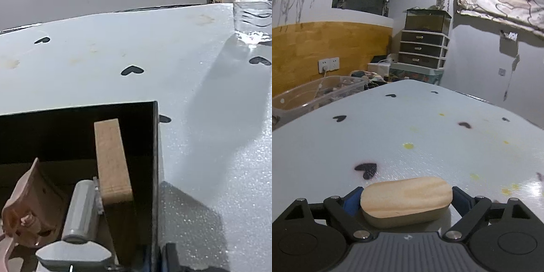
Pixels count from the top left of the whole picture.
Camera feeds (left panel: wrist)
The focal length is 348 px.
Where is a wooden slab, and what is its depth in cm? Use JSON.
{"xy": [114, 165], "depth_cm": 17.6}
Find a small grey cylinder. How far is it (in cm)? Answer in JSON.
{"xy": [81, 211], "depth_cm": 20.6}
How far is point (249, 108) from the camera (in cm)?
32.4
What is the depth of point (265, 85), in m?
0.36
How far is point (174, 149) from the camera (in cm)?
28.7
